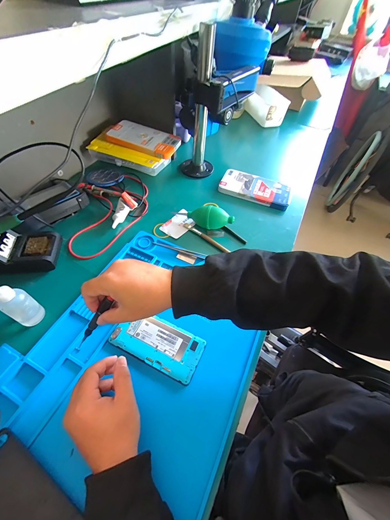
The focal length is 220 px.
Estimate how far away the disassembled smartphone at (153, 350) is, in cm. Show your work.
Opposite edges: (117, 325), (195, 370)
Physical size parallel to the image plane ≈ 14.2 cm
Size in pixels = √((195 - 117)² + (370 - 325)²) = 90 px
Depth = focal length × physical size / size in pixels = 220 × 14.2 / 90 = 34.7 cm
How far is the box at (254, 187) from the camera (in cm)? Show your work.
Opposite edges: (221, 179), (290, 199)
Physical size parallel to the image plane ≈ 19.2 cm
Size in pixels = √((290 - 221)² + (199 - 179)²) = 72 px
Depth = focal length × physical size / size in pixels = 220 × 19.2 / 72 = 58.7 cm
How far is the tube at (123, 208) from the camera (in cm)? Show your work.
Opposite edges: (136, 202), (111, 228)
Physical size parallel to the image plane ≈ 8.1 cm
Size in pixels = √((136 - 111)² + (228 - 202)²) = 36 px
Depth = focal length × physical size / size in pixels = 220 × 8.1 / 36 = 49.5 cm
